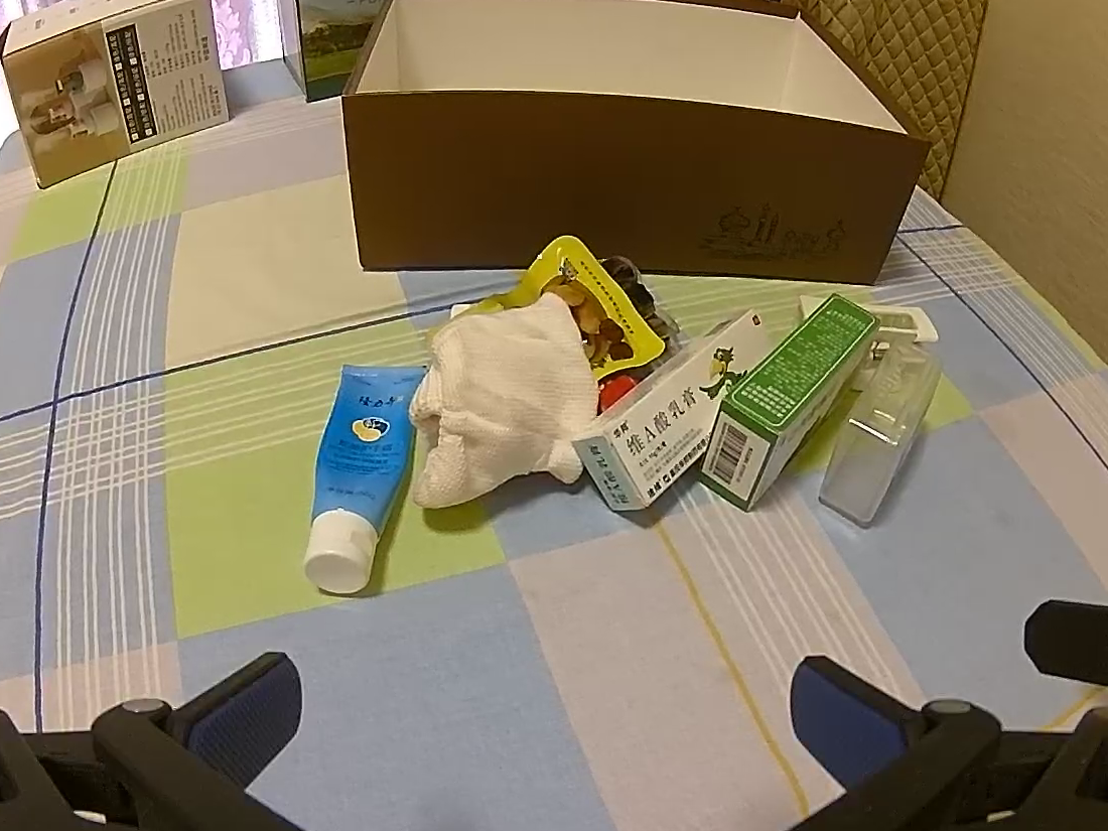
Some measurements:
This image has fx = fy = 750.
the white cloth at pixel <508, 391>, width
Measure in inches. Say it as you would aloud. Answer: Three inches
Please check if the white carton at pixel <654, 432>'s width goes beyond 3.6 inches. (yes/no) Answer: No
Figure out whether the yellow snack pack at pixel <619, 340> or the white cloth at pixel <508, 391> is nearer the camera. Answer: The white cloth
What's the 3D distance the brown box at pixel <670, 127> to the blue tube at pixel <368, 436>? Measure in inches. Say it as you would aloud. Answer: Nine inches
